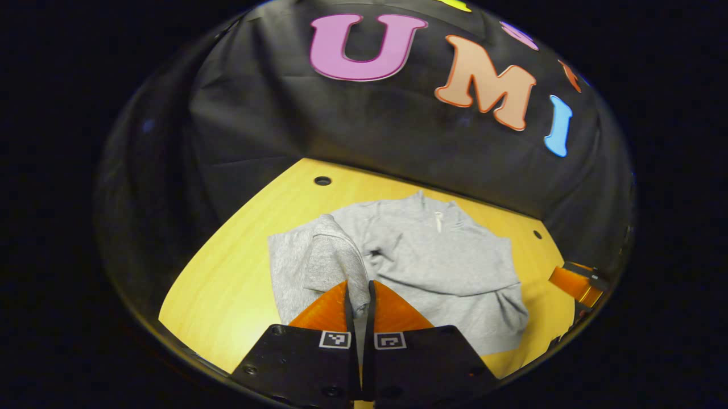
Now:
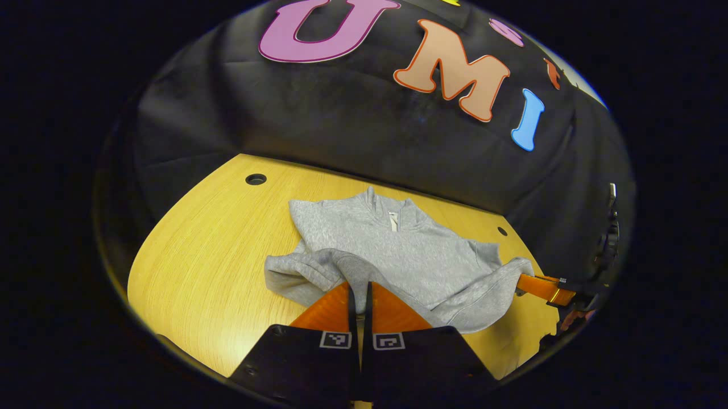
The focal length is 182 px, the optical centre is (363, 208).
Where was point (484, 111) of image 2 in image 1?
[517, 120]
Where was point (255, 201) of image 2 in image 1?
[322, 199]
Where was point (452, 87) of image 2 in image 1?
[487, 100]
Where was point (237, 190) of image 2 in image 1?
[306, 190]
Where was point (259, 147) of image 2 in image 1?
[322, 153]
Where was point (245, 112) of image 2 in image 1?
[307, 122]
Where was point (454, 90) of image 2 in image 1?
[489, 103]
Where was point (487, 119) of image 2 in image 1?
[521, 128]
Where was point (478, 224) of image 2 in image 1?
[515, 227]
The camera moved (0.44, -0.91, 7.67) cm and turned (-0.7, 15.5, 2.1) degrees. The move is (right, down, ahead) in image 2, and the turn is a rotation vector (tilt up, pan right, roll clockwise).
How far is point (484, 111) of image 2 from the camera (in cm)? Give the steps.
Match in image 1: (517, 120)
Lens distortion: too large to triangulate
Estimated depth ≈ 34.5 cm
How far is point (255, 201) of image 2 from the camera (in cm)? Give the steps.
Match in image 1: (322, 199)
Lens distortion: too large to triangulate
Estimated depth ≈ 32.5 cm
